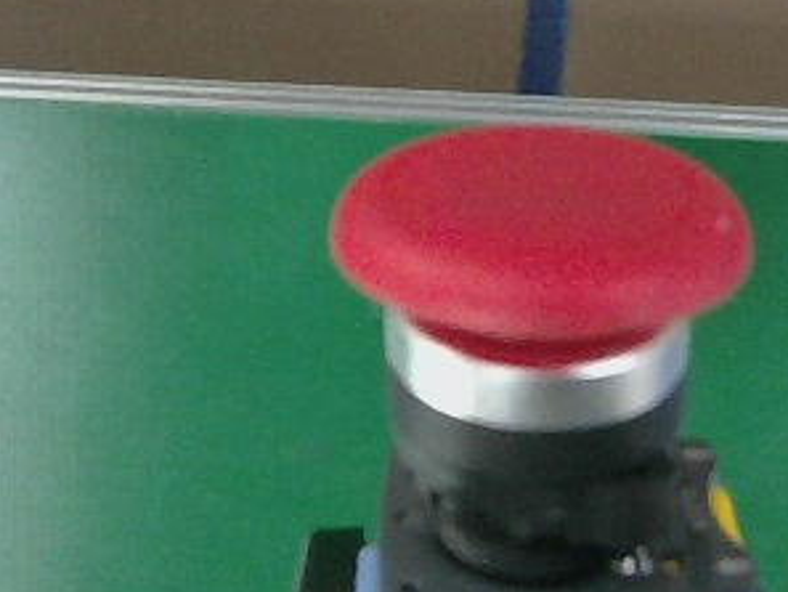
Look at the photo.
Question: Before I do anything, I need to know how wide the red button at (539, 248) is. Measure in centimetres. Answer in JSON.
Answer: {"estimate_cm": 4.6}

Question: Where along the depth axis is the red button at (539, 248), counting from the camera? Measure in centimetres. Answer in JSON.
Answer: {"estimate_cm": 12.7}

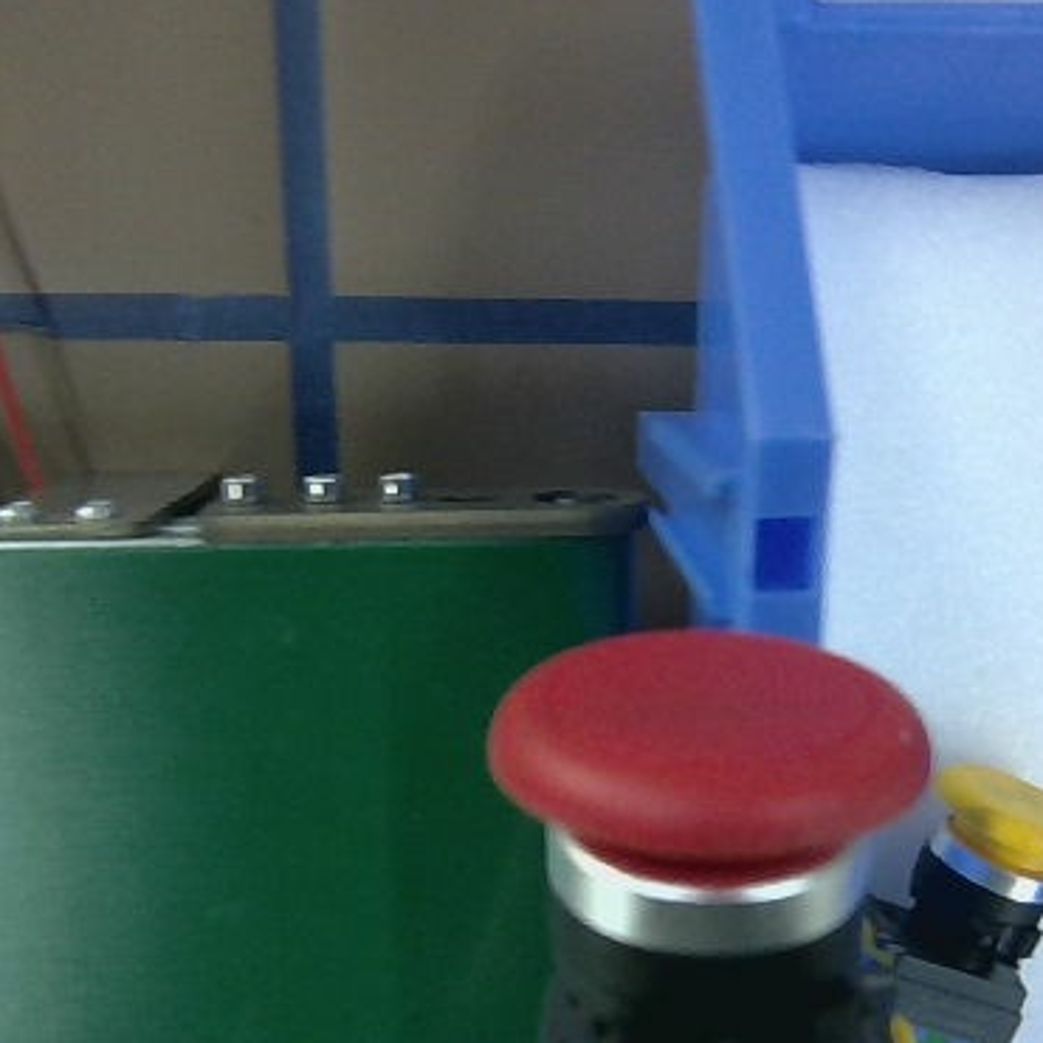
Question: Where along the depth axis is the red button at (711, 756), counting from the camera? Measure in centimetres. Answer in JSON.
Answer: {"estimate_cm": 12.6}

